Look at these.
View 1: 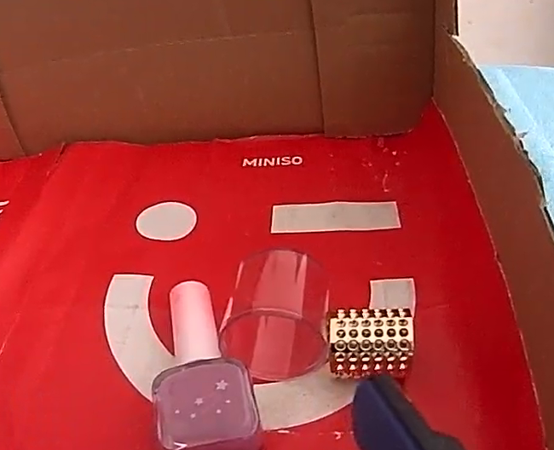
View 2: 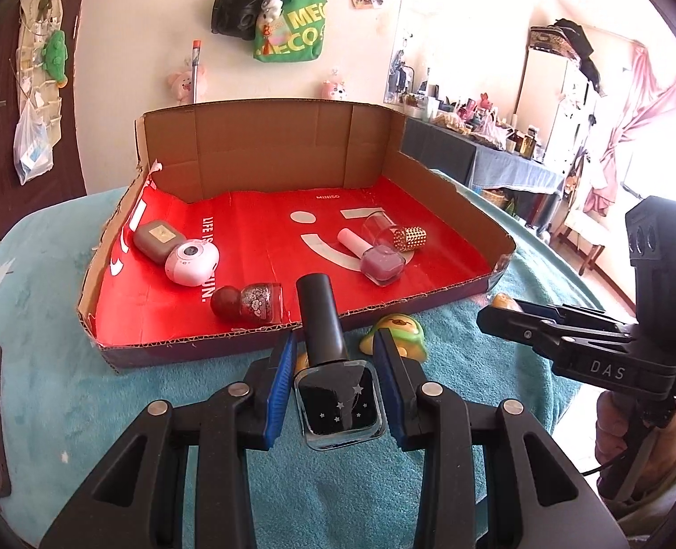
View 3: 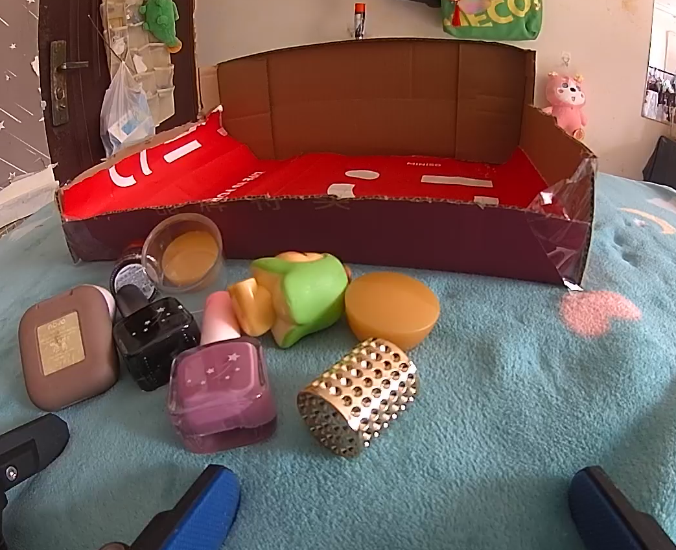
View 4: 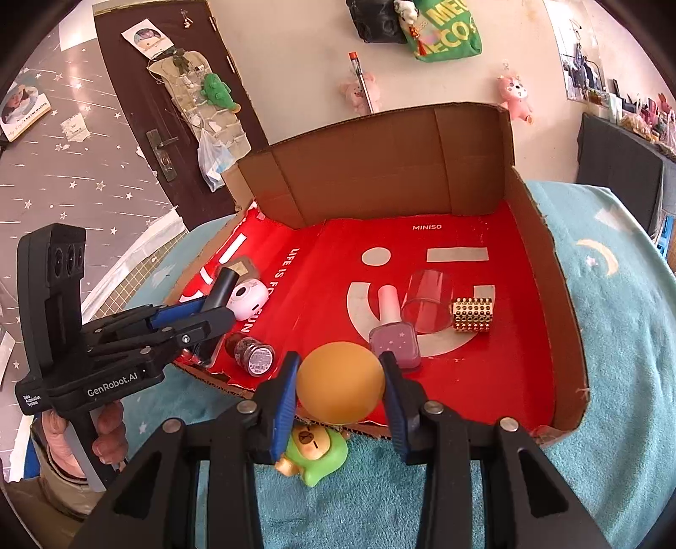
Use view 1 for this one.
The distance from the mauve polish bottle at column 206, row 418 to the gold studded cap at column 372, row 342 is 0.063 m.
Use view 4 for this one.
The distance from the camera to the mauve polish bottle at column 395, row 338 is 0.178 m.
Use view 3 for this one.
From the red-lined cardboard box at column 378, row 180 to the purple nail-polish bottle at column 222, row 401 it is 0.272 m.
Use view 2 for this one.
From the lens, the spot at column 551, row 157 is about 1.532 m away.
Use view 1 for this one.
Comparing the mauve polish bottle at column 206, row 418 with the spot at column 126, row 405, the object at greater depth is the spot at column 126, row 405.
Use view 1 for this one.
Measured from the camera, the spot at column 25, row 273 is 0.244 m away.
